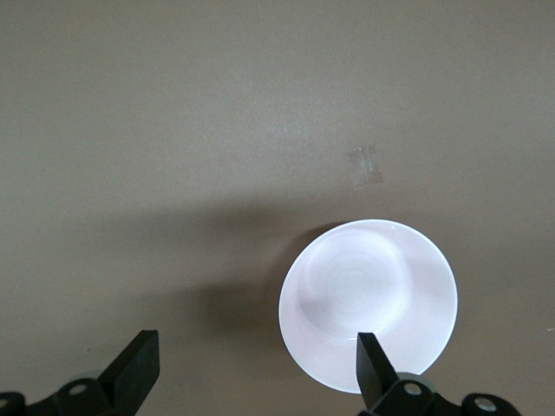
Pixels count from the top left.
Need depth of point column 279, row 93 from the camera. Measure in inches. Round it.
10
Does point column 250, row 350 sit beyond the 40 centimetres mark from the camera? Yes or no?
No
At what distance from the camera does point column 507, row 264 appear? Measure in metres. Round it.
0.27
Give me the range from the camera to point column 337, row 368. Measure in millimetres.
245
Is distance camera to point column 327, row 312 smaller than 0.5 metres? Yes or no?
Yes
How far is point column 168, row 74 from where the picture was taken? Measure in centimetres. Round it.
24
